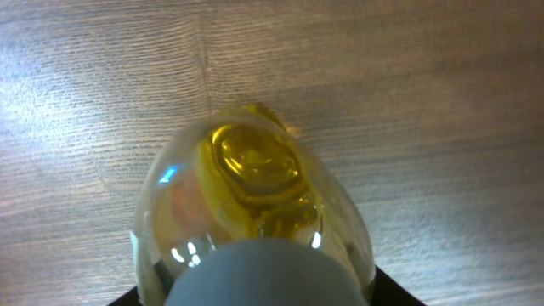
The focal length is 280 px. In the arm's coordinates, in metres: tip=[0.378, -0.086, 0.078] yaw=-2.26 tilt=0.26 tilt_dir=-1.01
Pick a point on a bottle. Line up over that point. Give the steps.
Bottle: at (269, 190)
Spot straight below the gripper: (258, 183)
Error right in the image ≈ 0.007 m
Error up in the image ≈ -0.005 m
Image right, in the arm's axes = (cos(yaw), sin(yaw)) = (cos(-2.26), sin(-2.26)) = (-0.636, -0.772)
Image up, in the arm's axes = (-sin(yaw), cos(yaw)) = (0.772, -0.636)
Move = error right × image right + error up × image up = 0.007 × (-0.636, -0.772) + (-0.005) × (0.772, -0.636) = (-0.008, -0.002) m
Target = tip + move = (0.378, -0.086) + (-0.008, -0.002) = (0.370, -0.088) m
Length of the move = √((-0.008)² + (-0.002)²) = 0.008 m
Lined up before moving (within 0.02 m)? 0.008 < 0.02, so yes
